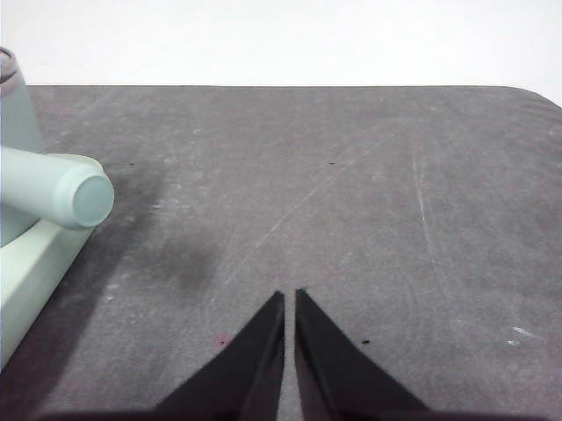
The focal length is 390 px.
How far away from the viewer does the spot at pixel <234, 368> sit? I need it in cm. 7.8 centimeters
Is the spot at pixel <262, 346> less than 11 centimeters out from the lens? Yes
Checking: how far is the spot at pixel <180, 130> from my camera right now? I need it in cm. 52.2 centimeters
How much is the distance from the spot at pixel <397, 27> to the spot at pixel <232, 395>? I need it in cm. 68.2 centimeters
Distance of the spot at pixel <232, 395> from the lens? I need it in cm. 7.0 centimeters
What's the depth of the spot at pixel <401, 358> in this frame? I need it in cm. 24.2 centimeters
